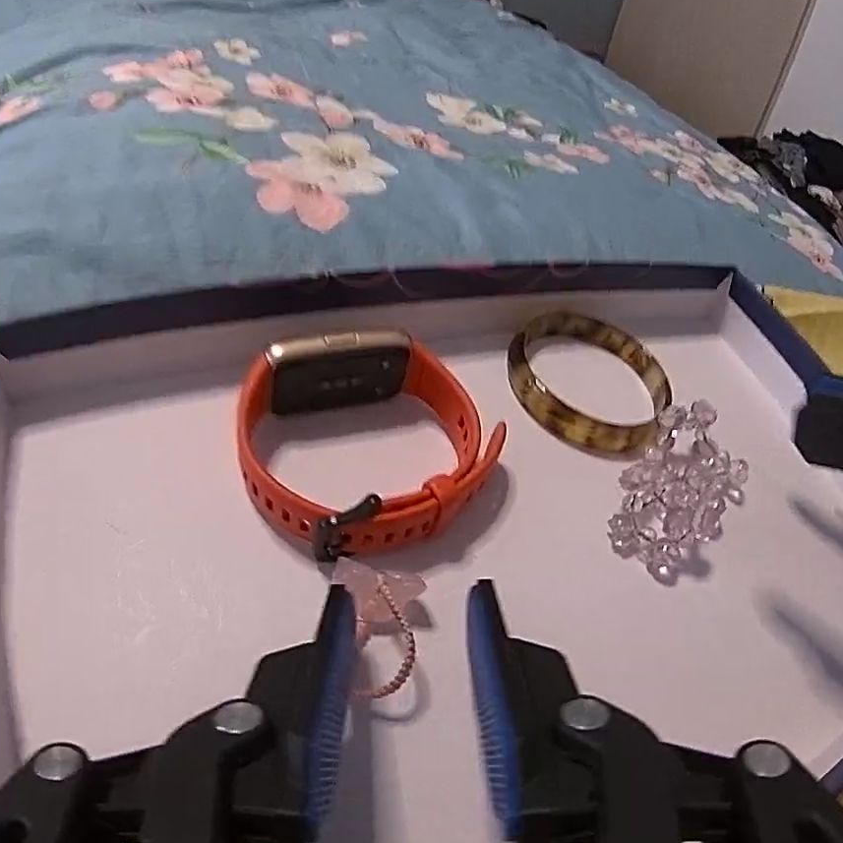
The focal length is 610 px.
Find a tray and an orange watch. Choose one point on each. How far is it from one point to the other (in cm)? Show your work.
Tray: at (115, 587), depth ≈ 13.5 cm
Orange watch: at (339, 370), depth ≈ 17.0 cm
Offset across the image ≈ 7.8 cm
Depth offset = 17.0 - 13.5 = 3.5 cm
Distance = √(offset across the image² + depth offset²) = √(7.8² + 3.5²) = 8.5 cm
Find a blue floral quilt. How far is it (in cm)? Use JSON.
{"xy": [246, 103], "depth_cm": 47.0}
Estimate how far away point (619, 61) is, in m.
2.069
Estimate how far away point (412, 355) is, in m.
0.175
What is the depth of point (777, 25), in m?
1.319
